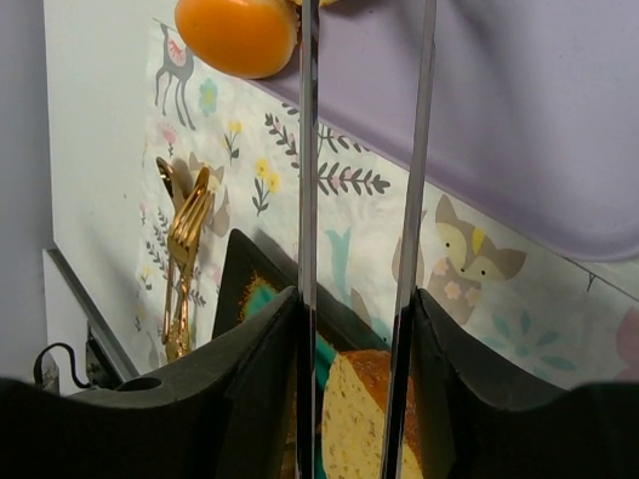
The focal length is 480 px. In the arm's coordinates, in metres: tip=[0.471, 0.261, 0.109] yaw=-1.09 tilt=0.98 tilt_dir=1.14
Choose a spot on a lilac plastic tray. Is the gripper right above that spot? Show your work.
Lilac plastic tray: at (599, 85)
Where the gripper would land: (494, 257)
Gap right in the picture ≈ 0.041 m
Gap up in the picture ≈ 0.070 m
Picture right, in the arm's axes = (cos(yaw), sin(yaw)) = (cos(-1.09), sin(-1.09)) = (0.462, -0.887)
Picture up, in the arm's axes = (-sin(yaw), cos(yaw)) = (0.887, 0.462)
Move = gap right × picture right + gap up × picture up = 0.041 × (0.462, -0.887) + 0.070 × (0.887, 0.462) = (0.081, -0.004) m
New position = tip + move = (0.471, 0.261) + (0.081, -0.004) = (0.552, 0.257) m
Distance to move = √(0.081² + (-0.004)²) = 0.081 m
Lined up (within 0.02 m)? 0.081 ≥ 0.02, so no
